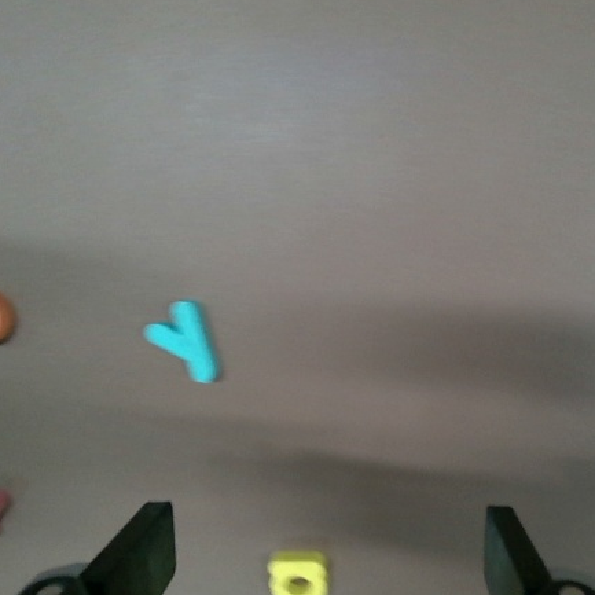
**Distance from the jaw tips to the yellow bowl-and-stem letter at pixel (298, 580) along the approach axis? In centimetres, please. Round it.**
7cm

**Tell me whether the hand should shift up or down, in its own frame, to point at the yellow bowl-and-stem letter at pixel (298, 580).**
Down

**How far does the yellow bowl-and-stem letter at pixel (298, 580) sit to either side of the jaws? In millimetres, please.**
Left: 21mm

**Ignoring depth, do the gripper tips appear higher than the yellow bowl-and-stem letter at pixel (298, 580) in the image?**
Yes

